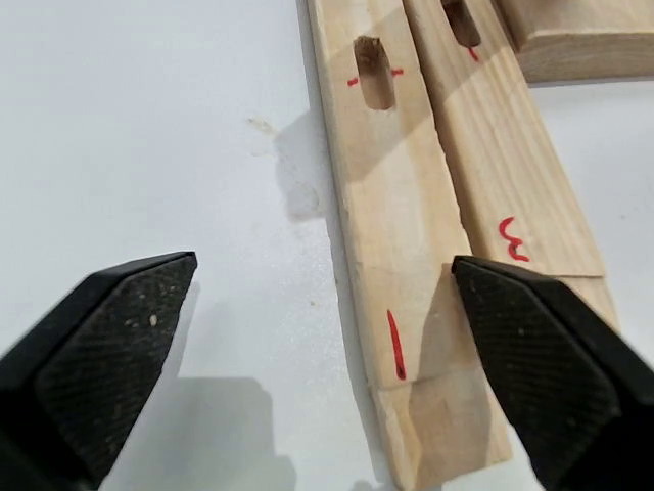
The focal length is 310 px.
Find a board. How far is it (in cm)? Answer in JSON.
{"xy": [441, 418], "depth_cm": 8.9}
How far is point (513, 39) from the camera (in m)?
0.13
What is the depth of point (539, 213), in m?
0.11
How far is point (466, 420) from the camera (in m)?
0.09
